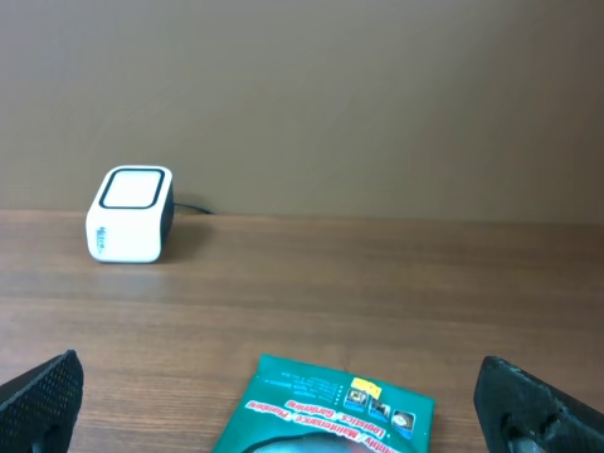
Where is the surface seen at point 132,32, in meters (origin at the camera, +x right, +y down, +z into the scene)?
(-0.223, -0.256, 0.521)

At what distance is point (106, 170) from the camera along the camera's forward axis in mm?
598

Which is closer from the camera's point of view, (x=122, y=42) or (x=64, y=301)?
(x=64, y=301)

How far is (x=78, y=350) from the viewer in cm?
35.5

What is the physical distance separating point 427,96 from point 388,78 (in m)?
0.061

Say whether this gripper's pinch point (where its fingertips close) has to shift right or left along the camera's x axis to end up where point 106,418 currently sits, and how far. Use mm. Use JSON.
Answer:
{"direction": "left", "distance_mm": 140}

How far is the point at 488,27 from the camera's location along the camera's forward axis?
1.768ft

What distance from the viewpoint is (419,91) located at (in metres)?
0.569

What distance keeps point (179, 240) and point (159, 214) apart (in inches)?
2.93

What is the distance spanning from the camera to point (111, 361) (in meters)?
0.347

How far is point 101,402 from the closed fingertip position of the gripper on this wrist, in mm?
281

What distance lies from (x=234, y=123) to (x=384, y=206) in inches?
10.19

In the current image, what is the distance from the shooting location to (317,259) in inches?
20.70

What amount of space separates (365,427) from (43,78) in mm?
587

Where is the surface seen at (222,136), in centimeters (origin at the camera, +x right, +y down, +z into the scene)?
(-11.6, -13.0, 58.4)

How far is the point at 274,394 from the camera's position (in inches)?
11.76

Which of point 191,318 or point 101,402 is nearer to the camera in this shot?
point 101,402

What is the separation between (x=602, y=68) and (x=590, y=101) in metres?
0.043

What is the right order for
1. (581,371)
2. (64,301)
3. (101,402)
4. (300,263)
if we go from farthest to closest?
(300,263) > (64,301) > (581,371) > (101,402)

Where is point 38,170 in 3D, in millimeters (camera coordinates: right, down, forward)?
(-400, -85, 594)

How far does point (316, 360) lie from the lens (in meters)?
0.364

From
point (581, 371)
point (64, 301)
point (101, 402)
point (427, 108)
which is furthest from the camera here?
point (427, 108)

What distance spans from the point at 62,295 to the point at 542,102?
66.3cm

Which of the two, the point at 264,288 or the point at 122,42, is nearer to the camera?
the point at 264,288

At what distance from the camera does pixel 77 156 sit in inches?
23.11

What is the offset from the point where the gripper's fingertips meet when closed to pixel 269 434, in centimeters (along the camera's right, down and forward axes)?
(-1.6, 10.3, 17.3)

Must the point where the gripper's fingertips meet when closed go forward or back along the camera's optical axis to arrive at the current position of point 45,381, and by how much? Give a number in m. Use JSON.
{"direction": "back", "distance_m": 0.017}
